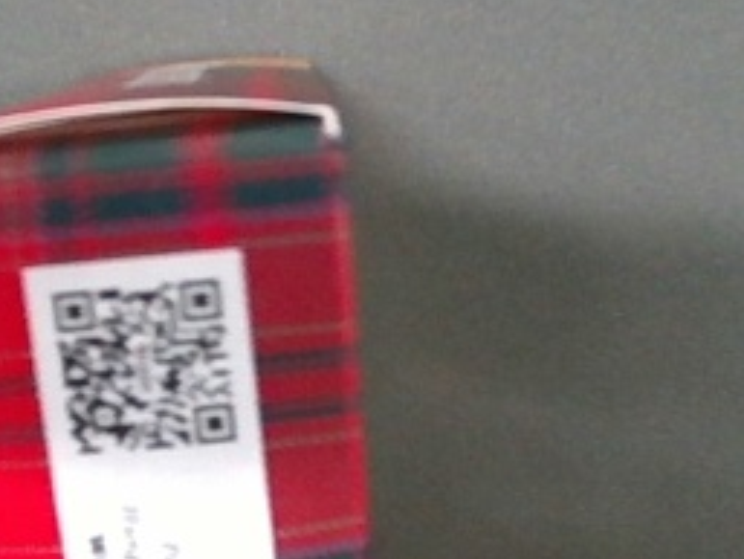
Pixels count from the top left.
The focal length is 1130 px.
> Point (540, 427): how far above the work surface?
about 0 mm
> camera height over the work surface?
about 193 mm
